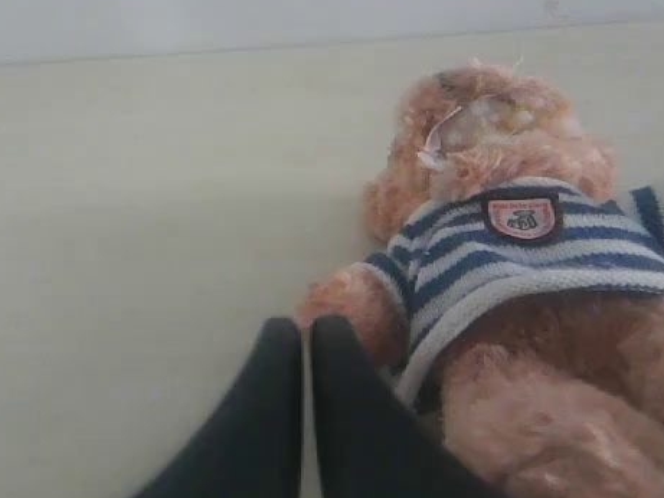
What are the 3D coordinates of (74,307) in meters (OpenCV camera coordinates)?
(-0.145, 0.033, 0.399)

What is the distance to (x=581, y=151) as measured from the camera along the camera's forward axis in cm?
35.6

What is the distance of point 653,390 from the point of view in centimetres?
24.2

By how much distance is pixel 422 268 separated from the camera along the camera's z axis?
12.04 inches

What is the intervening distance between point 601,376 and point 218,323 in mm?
198

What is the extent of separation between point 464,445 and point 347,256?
0.193 meters

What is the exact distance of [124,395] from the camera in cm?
34.8

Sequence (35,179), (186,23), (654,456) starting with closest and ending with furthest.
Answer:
(654,456), (35,179), (186,23)

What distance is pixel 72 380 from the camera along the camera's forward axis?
0.357m

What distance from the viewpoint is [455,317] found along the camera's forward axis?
0.273m

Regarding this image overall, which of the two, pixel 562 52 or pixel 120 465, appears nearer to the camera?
pixel 120 465

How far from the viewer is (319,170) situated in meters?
0.489

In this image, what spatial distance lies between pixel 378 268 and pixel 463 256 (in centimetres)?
3.9

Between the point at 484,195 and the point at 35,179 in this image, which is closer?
the point at 484,195

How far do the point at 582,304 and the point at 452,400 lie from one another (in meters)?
0.061

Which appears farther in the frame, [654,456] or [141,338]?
[141,338]

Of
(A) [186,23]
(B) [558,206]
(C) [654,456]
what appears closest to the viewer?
(C) [654,456]

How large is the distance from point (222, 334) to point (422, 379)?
0.425 feet

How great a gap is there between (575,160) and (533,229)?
0.070m

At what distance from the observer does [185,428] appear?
33.1cm

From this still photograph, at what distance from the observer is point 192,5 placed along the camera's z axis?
24.57 inches

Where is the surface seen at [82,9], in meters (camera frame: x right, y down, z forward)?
(-0.229, -0.220, 0.628)

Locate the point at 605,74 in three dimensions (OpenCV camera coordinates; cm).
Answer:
(21.7, -13.9, 56.5)
